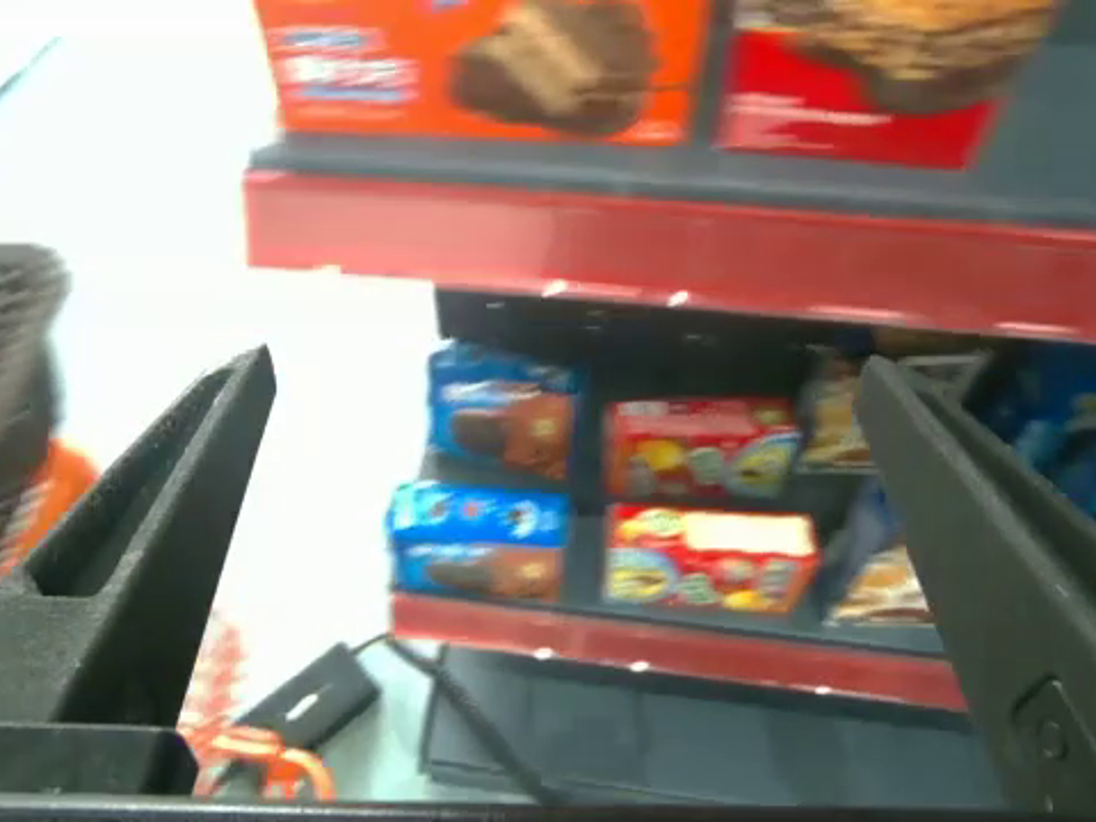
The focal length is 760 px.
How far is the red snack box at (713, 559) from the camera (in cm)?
54.0
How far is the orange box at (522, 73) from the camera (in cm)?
28.5
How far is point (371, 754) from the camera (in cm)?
91.4
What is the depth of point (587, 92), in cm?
27.8
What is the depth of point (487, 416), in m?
0.624
